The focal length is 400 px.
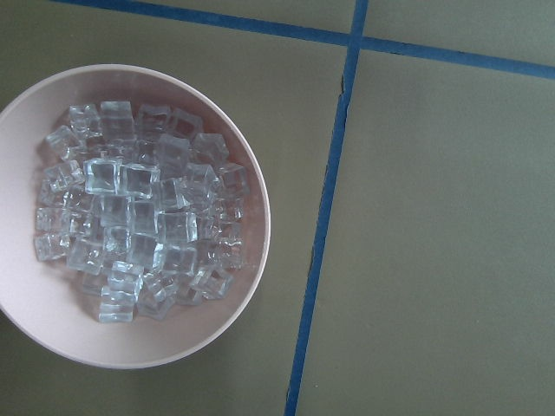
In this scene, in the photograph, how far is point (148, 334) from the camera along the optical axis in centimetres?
30.7

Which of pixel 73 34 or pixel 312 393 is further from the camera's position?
pixel 312 393

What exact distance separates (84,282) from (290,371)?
19.7 centimetres

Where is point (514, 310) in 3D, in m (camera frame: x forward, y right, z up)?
(0.361, 0.213, -0.094)

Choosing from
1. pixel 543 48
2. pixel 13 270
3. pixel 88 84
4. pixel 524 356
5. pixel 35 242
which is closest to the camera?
pixel 88 84

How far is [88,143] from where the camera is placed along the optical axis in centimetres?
30.1

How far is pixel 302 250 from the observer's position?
1.176 feet

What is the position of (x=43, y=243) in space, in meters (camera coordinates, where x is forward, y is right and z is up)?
(0.313, -0.184, -0.029)

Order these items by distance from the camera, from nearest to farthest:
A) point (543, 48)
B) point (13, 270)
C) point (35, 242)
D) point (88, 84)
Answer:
point (88, 84)
point (13, 270)
point (35, 242)
point (543, 48)

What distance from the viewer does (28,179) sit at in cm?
30.4

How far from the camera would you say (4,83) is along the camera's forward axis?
350 millimetres

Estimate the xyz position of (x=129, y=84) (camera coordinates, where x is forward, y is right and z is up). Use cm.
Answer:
(27.3, -10.2, 8.3)

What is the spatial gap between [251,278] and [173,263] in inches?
2.77

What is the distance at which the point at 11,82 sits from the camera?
35.0 centimetres

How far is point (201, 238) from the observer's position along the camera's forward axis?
12.17 inches

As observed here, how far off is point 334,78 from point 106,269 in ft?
0.798

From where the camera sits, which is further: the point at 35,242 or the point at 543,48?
the point at 543,48

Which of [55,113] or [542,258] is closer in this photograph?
[55,113]

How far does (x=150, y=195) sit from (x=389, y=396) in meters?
0.282

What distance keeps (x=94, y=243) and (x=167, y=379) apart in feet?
0.502

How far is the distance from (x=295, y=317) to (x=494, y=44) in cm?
29.1

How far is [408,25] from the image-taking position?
1.098 feet

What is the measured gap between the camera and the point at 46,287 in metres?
0.307
